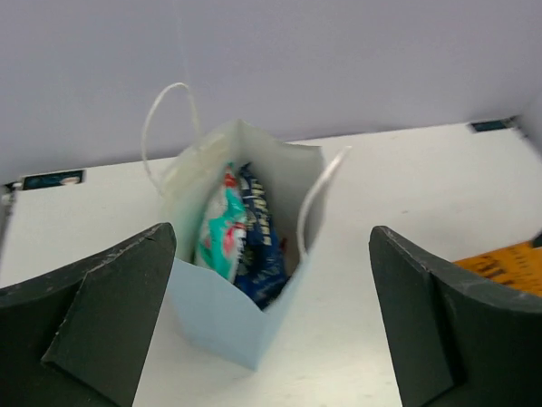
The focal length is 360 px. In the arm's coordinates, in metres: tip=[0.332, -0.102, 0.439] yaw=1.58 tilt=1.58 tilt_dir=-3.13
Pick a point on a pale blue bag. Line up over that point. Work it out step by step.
Pale blue bag: at (222, 321)
Going straight down, the gripper lands at: (247, 406)
Error right in the picture ~ -0.034 m
Error up in the picture ~ 0.049 m
Picture right, in the arm's axes = (cos(yaw), sin(yaw)) = (cos(1.58), sin(1.58)) = (-0.009, 1.000)
Picture up, in the arm's axes = (-sin(yaw), cos(yaw)) = (-1.000, -0.009)
Move = error right * picture right + error up * picture up = -0.034 * (-0.009, 1.000) + 0.049 * (-1.000, -0.009) = (-0.049, -0.034) m
New position = tip + move = (0.332, -0.102) + (-0.049, -0.034) = (0.283, -0.136) m
Length of the move = sqrt((-0.049)**2 + (-0.034)**2) = 0.060 m
Lined up before the move (within 0.02 m)? 0.060 >= 0.02, so no
